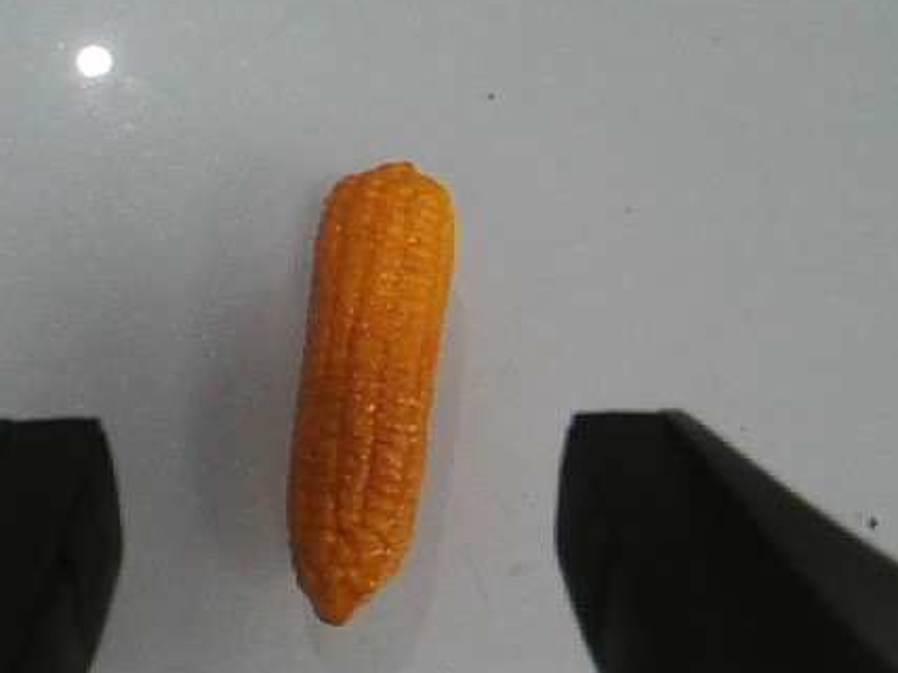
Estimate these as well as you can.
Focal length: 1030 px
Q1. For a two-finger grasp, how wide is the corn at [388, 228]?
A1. The corn at [388, 228] is approximately 3.7 cm in width.

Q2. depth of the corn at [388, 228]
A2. The estimated depth of the corn at [388, 228] from the camera is 31.2 cm.

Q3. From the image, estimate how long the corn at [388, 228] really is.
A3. Taking its longest dimension, the corn at [388, 228] measures about 13.5 cm.

